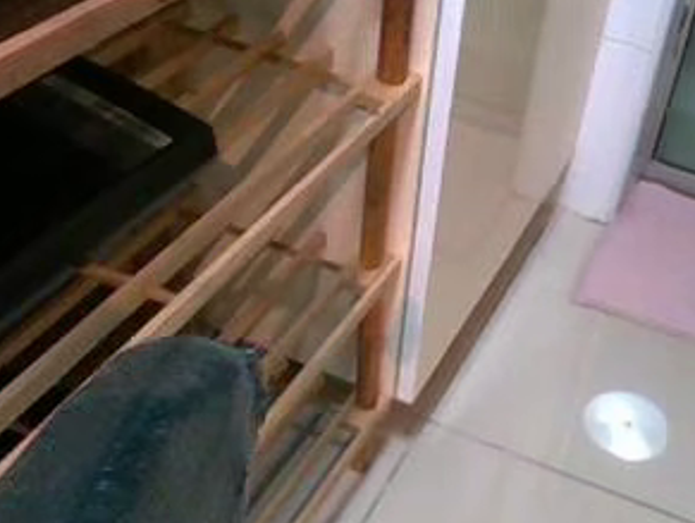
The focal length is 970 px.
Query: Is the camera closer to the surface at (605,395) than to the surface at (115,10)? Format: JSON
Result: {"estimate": false}
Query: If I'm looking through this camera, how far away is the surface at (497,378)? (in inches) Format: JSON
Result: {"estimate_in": 41.4}
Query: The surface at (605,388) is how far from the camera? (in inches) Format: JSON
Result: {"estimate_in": 41.0}
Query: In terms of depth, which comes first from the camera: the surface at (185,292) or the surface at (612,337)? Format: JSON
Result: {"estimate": "surface at (185,292)"}
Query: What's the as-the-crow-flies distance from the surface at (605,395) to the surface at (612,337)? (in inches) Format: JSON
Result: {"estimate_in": 3.6}
